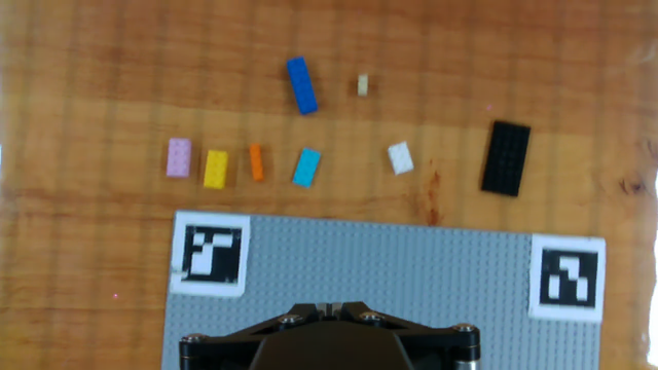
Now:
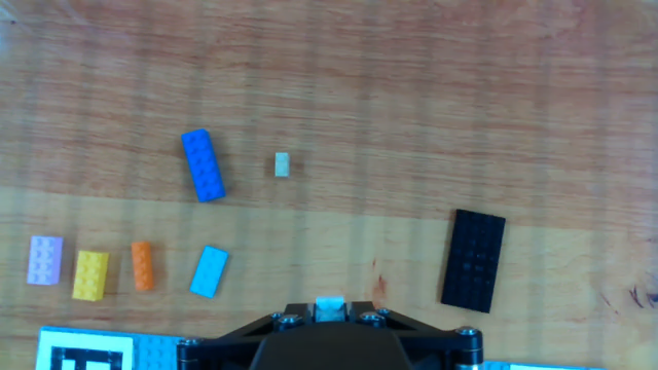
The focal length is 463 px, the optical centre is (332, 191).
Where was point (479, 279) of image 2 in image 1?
[510, 171]
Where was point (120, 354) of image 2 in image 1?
[240, 229]
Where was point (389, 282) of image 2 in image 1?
[442, 176]
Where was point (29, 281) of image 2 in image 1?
[168, 173]
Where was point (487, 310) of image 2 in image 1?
[516, 195]
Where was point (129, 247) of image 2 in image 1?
[243, 149]
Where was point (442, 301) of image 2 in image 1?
[482, 189]
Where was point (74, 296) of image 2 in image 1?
[205, 184]
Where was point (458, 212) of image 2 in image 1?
[495, 123]
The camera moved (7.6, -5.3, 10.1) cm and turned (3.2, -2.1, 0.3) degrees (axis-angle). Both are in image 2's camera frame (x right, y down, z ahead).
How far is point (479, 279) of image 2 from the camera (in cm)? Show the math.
In image 1: (510, 171)
Lens distortion: small
With the camera's turn undone = (510, 171) rotated by (-3.2, 2.1, -0.3) degrees = (530, 196)
Disparity in y = 196 - 279 = -83 px
Pixels from centre = 196 - 191 = 5 px
Depth = (focal length * move down - pixels from centre * move ahead) / disparity = (463 * (-5.3) - 5 * 10.1) / (-83) = (-2453.9 - 50.5) / (-83) = -2504.4 / (-83) = 30.2 cm
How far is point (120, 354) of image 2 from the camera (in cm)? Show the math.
In image 1: (240, 229)
Lens distortion: small
With the camera's turn undone = (240, 229) rotated by (-3.2, 2.1, -0.3) degrees = (257, 255)
Disparity in x = 257 - 120 = 137 px
Pixels from centre = 257 - 332 = -75 px
Depth = (focal length * move right - pixels from centre * move ahead) / disparity = (463 * 7.6 - (-75) * 10.1) / 137 = (3518.8 - (-757.5)) / 137 = 4276.3 / 137 = 31.2 cm
